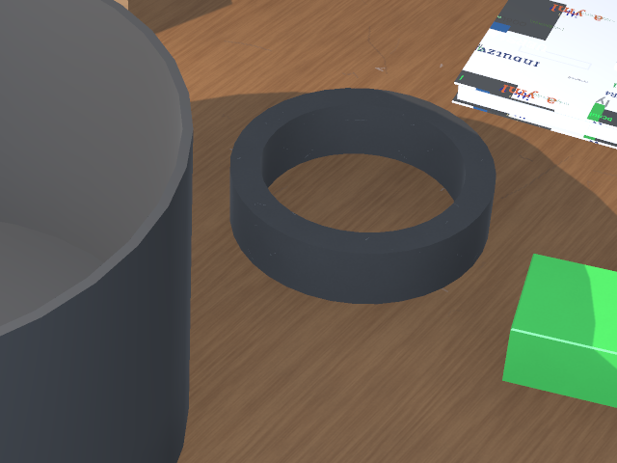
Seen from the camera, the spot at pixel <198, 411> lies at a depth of 52.1 cm.
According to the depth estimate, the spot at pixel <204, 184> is 61.1 cm from the camera.
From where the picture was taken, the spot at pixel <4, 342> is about 38.4 cm away.
